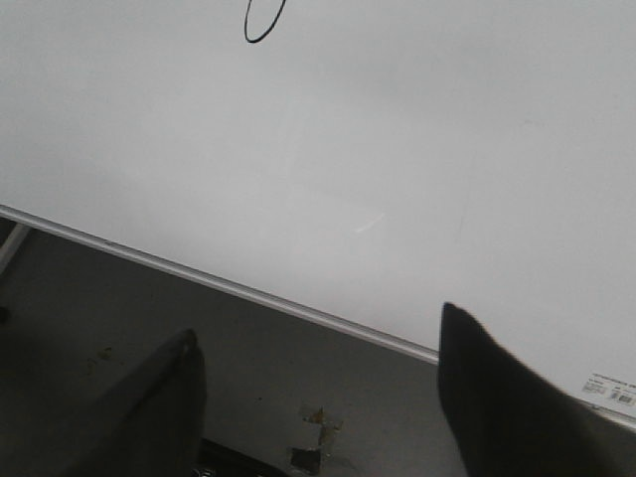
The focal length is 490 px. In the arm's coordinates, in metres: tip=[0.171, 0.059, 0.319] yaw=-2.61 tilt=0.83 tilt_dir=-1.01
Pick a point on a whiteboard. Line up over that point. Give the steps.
Whiteboard: at (376, 164)
Where the gripper would land: (341, 465)
Error right in the picture ≈ 0.038 m
Error up in the picture ≈ 0.203 m
Picture right, in the arm's axes = (cos(yaw), sin(yaw)) = (cos(-2.61), sin(-2.61)) = (-0.862, -0.507)
Picture up, in the arm's axes = (-sin(yaw), cos(yaw)) = (0.507, -0.862)
Move = error right × picture right + error up × picture up = 0.038 × (-0.862, -0.507) + 0.203 × (0.507, -0.862) = (0.070, -0.194) m
Goal = tip + move = (0.171, 0.059) + (0.070, -0.194) = (0.241, -0.135) m
Length of the move = √(0.070² + (-0.194)²) = 0.206 m
Already lined up (within 0.02 m)? 0.206 ≥ 0.02, so no
